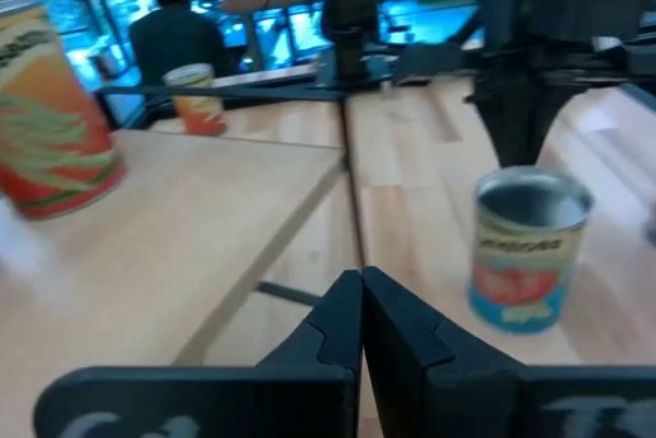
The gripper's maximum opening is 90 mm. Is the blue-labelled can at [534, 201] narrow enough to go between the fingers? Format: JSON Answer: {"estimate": true}
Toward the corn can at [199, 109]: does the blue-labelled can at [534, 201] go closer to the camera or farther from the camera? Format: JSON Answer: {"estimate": "farther"}
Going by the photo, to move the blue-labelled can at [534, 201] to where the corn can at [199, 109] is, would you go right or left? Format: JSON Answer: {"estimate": "left"}
